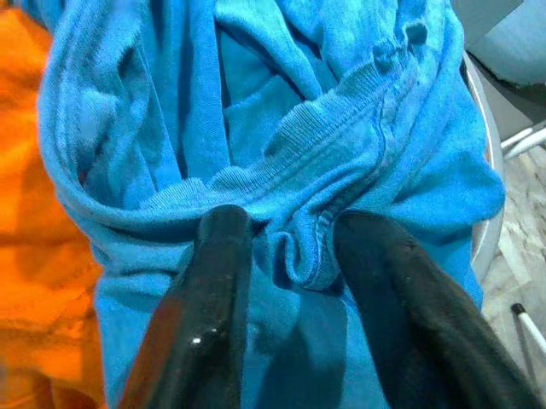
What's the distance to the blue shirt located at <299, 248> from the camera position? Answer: Around 10 cm.
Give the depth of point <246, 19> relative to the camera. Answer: Around 12 cm.
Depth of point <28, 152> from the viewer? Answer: Around 11 cm.
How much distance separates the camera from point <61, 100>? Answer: Around 9 cm.
